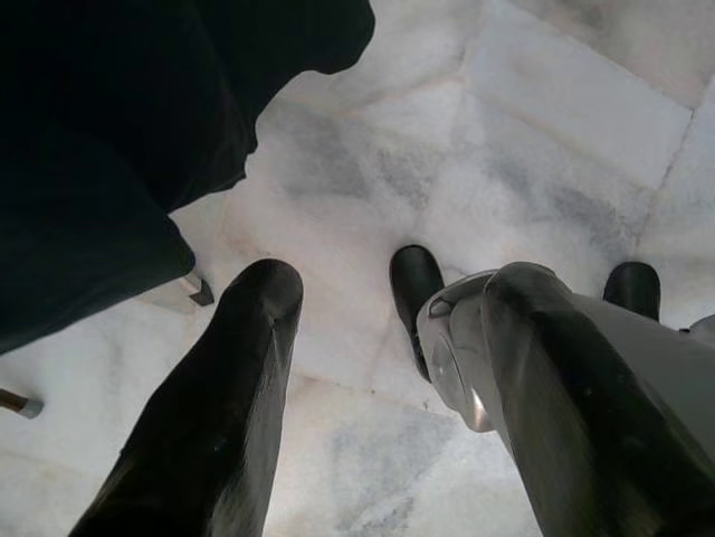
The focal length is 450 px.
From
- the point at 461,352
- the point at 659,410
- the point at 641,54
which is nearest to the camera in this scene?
the point at 659,410

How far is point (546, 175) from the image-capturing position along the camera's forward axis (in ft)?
1.93

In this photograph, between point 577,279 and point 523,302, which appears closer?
point 523,302

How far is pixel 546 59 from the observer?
0.58m

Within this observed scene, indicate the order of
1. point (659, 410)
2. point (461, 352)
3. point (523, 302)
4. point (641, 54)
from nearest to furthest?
point (659, 410) → point (523, 302) → point (461, 352) → point (641, 54)

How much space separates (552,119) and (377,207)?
0.26 m

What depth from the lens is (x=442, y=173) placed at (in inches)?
23.43

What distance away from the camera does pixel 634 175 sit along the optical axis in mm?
584

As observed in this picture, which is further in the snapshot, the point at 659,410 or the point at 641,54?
the point at 641,54

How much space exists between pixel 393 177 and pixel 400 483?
1.409ft

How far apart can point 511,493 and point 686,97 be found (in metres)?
0.58

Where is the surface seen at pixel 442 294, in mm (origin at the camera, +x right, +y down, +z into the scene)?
(70, 19, 363)

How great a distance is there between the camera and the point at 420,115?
59.1 centimetres

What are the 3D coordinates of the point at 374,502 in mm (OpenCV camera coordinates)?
(26, 331, 635)

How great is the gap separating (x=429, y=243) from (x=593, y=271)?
0.23m

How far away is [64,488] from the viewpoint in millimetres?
652

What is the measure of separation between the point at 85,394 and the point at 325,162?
47.8cm

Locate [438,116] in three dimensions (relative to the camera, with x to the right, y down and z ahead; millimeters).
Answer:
(109, -206, 590)

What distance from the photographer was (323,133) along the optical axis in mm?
598

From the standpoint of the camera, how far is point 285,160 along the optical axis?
1.976 ft

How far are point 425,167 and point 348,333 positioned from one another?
0.25 metres

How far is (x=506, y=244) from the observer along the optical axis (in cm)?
59.7

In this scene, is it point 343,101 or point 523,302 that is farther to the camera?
point 343,101
